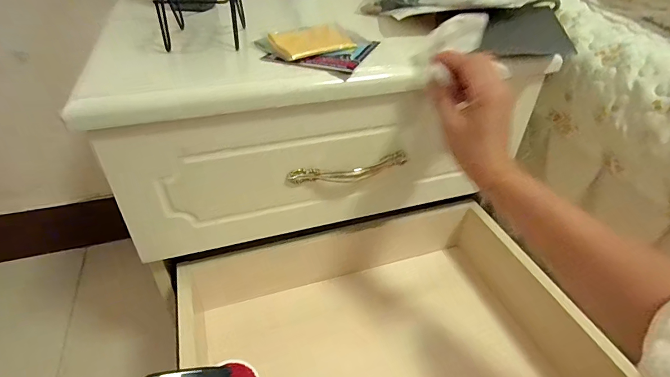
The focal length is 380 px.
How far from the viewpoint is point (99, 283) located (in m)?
0.746

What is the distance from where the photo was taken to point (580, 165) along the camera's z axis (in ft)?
1.543

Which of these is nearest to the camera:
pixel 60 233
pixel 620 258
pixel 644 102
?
pixel 620 258

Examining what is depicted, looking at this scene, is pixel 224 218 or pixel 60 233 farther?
pixel 60 233

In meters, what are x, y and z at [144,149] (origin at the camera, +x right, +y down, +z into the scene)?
(-0.173, -0.035, 0.349)

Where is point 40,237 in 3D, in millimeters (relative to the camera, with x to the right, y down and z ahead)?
(-583, 96, 760)

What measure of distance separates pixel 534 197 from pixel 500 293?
0.882ft

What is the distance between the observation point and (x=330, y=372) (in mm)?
469

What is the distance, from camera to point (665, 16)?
0.481 metres

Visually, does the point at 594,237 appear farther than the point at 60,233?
No

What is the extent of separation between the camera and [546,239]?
1.080 feet

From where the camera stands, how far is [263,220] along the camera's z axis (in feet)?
1.505

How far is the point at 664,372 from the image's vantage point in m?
0.248

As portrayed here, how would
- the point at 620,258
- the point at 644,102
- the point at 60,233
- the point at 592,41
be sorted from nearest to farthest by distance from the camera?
the point at 620,258 < the point at 644,102 < the point at 592,41 < the point at 60,233

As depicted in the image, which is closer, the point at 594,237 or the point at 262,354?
the point at 594,237

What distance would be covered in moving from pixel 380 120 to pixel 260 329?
307 mm

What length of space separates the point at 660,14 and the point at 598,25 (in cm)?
9.3

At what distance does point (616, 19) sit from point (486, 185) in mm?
325

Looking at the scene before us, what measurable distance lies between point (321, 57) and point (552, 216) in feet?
0.840

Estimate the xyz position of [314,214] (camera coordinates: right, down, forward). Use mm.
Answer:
(-26, 33, 480)

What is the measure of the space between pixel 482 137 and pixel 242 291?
0.333m

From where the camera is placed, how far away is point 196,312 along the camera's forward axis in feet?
1.388

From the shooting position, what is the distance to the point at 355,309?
0.523m
